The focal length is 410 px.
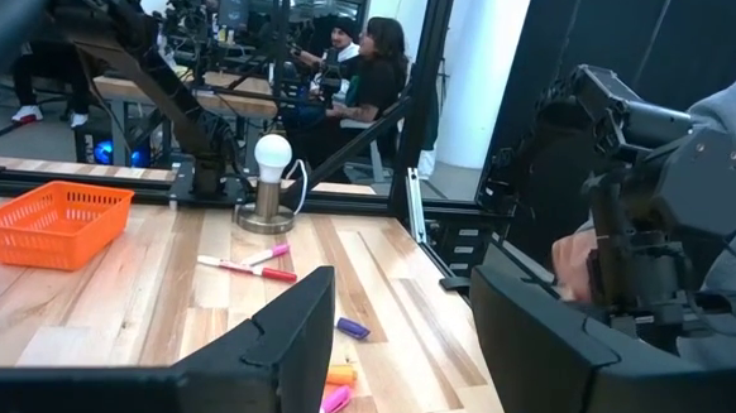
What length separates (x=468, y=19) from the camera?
347.3 cm

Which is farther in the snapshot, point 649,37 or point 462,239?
point 649,37

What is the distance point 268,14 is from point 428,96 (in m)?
1.98

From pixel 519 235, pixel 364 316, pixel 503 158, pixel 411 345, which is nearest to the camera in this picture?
pixel 411 345

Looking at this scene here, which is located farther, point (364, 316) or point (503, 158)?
point (503, 158)

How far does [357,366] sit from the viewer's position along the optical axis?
1.380 feet

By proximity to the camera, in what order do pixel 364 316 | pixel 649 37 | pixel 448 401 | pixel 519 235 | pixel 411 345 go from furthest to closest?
1. pixel 519 235
2. pixel 649 37
3. pixel 364 316
4. pixel 411 345
5. pixel 448 401

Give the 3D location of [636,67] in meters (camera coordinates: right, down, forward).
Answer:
(1.378, -0.713, 2.094)

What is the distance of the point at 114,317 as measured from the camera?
1.395 ft

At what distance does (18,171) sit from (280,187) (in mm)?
449

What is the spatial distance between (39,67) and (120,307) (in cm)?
411.3

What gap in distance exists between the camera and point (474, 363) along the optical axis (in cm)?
45.7

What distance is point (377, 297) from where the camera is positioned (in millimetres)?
549

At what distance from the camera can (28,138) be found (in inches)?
121.46

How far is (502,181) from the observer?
888 mm

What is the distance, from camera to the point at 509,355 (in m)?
0.08

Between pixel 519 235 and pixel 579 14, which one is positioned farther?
pixel 519 235

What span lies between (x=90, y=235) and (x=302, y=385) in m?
0.53

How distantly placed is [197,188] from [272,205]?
5.71 inches

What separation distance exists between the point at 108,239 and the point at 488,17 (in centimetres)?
353.5

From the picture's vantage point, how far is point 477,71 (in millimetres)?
3504

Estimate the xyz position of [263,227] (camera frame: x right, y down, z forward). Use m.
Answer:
(-0.169, 0.035, 0.664)

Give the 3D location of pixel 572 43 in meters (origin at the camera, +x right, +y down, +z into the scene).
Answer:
(1.228, -0.981, 2.466)
